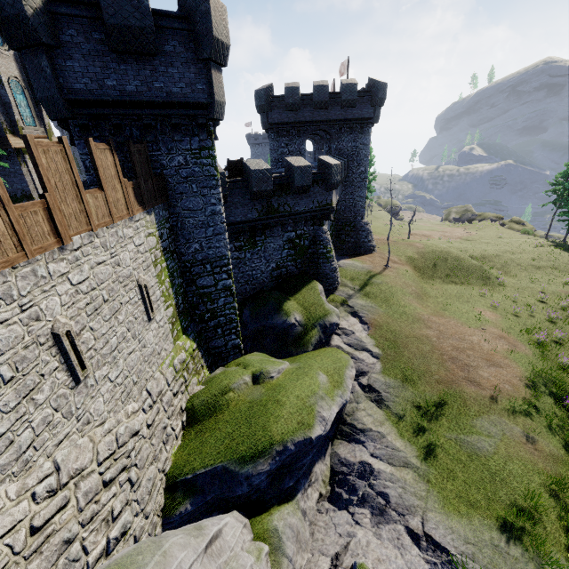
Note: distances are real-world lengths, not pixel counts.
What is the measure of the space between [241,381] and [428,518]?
8.37 meters

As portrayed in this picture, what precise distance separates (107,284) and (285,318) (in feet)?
39.4

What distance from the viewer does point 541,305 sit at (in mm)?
23672

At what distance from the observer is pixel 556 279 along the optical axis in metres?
27.9

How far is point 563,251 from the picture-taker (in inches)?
1344

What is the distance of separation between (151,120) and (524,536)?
1830 cm

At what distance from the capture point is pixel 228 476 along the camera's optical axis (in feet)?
31.4

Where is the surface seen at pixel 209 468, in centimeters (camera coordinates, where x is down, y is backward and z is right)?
(621, -962, -254)

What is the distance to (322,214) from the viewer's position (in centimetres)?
2230

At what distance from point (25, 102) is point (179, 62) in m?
28.2

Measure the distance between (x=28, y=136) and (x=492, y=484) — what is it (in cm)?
1667

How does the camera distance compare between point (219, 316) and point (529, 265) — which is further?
point (529, 265)

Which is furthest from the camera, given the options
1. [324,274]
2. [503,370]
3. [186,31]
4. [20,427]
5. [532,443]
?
[324,274]

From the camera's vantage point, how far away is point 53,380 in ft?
19.9

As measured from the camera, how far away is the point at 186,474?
31.5 ft

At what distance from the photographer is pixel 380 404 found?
579 inches

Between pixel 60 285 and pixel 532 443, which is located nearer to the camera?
pixel 60 285

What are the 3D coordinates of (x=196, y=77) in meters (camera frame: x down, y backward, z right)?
(-7.60, -10.46, -3.25)

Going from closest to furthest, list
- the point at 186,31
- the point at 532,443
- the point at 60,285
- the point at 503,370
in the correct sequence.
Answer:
the point at 60,285
the point at 186,31
the point at 532,443
the point at 503,370

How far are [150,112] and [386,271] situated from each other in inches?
863

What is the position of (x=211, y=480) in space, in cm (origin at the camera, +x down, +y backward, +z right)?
(664, -964, -249)

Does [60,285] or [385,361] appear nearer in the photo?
[60,285]

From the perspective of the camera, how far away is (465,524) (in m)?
9.20
